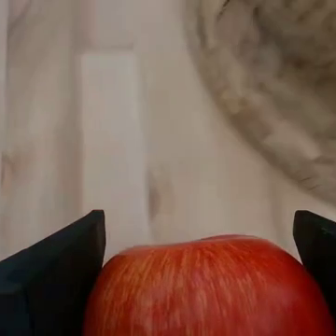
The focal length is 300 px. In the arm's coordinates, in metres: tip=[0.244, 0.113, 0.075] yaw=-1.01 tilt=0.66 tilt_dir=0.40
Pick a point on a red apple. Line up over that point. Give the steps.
Red apple: at (206, 285)
Where the gripper would land: (175, 239)
Error right in the picture ~ -0.006 m (measured parallel to the ground, though from here the point appears right of the landing spot)
Error up in the picture ~ -0.020 m
Picture right, in the arm's axes = (cos(yaw), sin(yaw)) = (cos(-1.01), sin(-1.01)) = (0.532, -0.847)
Picture up, in the arm's axes = (-sin(yaw), cos(yaw)) = (0.847, 0.532)
Move = error right * picture right + error up * picture up = -0.006 * (0.532, -0.847) + (-0.020) * (0.847, 0.532) = (-0.020, -0.006) m
Target = tip + move = (0.244, 0.113) + (-0.020, -0.006) = (0.224, 0.107) m
Length of the move = sqrt((-0.020)**2 + (-0.006)**2) = 0.021 m
Already lined up (within 0.02 m)? 0.021 >= 0.02, so no
